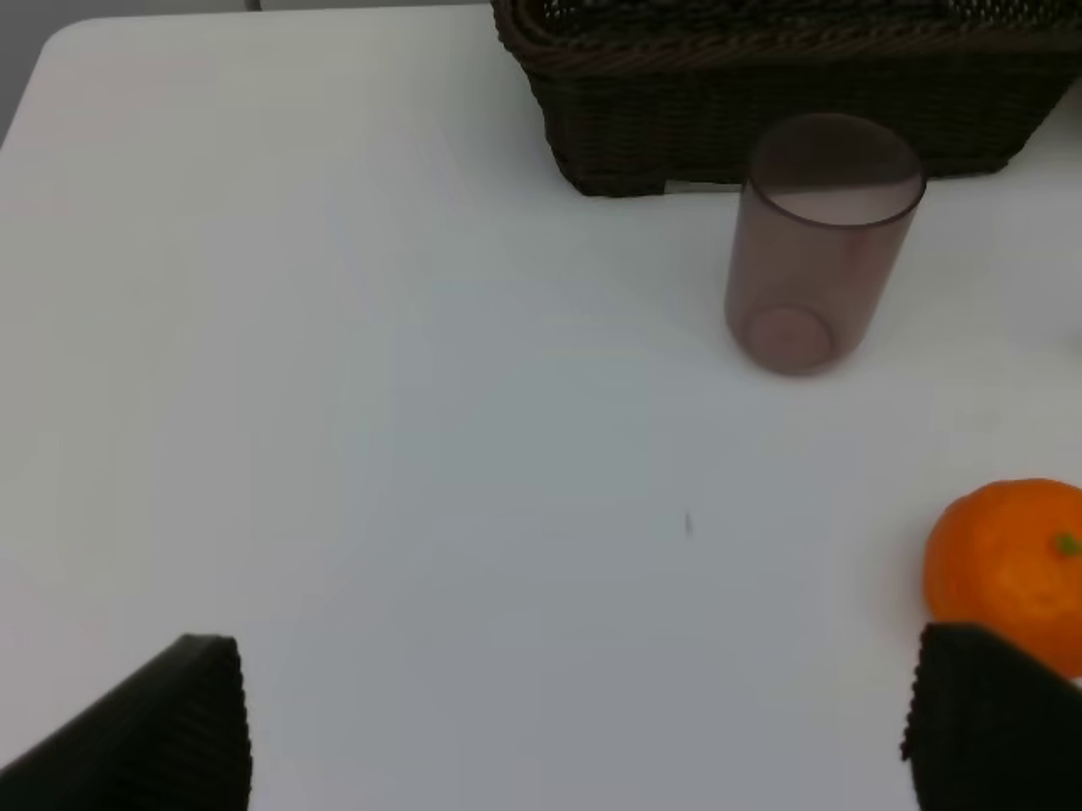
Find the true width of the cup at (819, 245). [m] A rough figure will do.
0.07 m.

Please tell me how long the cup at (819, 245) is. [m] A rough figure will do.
0.12 m.

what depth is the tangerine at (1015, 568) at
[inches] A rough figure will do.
14 in.

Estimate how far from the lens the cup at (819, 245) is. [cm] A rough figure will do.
40 cm.

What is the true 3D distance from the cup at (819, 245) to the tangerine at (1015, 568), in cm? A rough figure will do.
14 cm.

